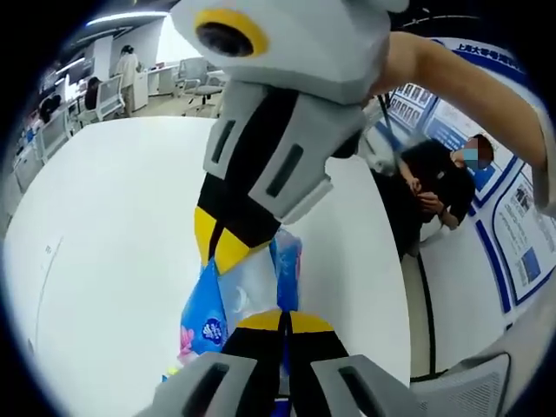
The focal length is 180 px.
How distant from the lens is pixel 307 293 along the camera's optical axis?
0.196 meters

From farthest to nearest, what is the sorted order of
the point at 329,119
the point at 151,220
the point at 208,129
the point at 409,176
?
1. the point at 409,176
2. the point at 208,129
3. the point at 151,220
4. the point at 329,119

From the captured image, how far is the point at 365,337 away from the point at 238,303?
159 millimetres

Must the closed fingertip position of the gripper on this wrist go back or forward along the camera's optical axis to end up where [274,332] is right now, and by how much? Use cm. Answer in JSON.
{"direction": "back", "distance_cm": 4.5}

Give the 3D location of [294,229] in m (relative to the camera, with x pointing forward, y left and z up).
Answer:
(0.246, -0.011, -0.004)

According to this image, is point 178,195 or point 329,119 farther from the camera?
point 178,195

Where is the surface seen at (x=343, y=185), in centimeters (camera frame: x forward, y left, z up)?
(34.7, -11.4, 8.2)

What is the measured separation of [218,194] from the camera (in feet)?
0.316

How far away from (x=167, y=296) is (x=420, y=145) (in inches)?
50.66

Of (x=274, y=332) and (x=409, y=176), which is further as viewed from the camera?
(x=409, y=176)

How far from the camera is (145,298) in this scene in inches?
5.51

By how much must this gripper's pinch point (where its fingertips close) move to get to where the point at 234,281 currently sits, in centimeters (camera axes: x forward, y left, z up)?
(-0.3, 3.4, 1.2)

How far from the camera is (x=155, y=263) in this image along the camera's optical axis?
16.7 centimetres

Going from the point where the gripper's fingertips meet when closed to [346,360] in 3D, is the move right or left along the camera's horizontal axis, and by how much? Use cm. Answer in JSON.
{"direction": "right", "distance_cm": 2.5}

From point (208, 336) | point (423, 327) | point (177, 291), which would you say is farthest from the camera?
point (423, 327)

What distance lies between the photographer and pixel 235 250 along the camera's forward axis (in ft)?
0.315

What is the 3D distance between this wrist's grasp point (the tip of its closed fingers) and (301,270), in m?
0.090

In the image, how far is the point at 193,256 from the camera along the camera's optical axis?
187 mm

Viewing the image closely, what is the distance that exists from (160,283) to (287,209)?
16.9cm

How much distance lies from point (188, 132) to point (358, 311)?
484 millimetres

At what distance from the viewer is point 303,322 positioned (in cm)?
8.8

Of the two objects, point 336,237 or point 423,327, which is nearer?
point 336,237

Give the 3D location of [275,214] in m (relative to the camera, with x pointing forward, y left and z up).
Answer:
(0.084, 0.005, 0.006)

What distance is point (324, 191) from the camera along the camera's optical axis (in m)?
0.078

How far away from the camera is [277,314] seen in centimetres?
10.0

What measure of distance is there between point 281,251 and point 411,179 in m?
0.902

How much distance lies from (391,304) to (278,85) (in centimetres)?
27.0
